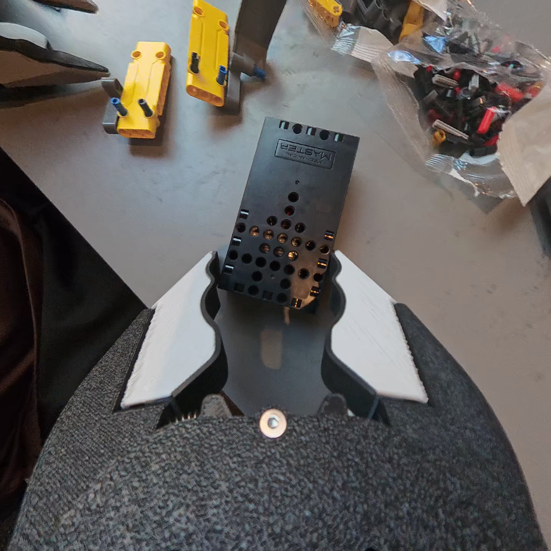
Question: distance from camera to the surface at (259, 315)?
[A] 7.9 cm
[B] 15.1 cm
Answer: B

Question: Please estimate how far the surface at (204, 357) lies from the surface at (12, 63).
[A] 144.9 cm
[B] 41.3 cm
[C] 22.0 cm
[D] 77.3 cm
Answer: C

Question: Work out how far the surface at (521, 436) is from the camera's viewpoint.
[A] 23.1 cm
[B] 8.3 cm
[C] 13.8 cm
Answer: C

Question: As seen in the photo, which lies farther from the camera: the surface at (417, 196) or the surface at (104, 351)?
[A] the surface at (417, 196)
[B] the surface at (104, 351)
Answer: B

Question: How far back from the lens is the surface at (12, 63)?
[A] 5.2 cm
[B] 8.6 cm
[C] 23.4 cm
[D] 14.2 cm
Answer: D

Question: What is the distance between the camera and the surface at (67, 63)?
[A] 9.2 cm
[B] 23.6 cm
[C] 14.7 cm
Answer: C

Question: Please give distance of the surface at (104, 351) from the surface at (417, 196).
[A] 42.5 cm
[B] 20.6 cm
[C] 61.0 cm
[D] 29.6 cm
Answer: D

